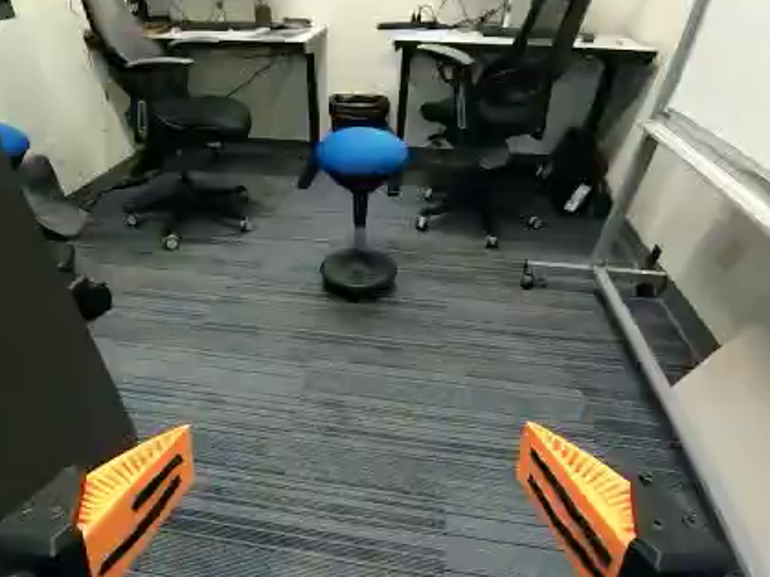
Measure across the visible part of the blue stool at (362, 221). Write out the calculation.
Actual span ~ 61.0 cm
Opposite edges: (362, 127), (362, 298)
Apparent span = 298 - 127 = 171 px
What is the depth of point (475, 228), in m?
2.252
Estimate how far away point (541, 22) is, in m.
1.643
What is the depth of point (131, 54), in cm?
176.4
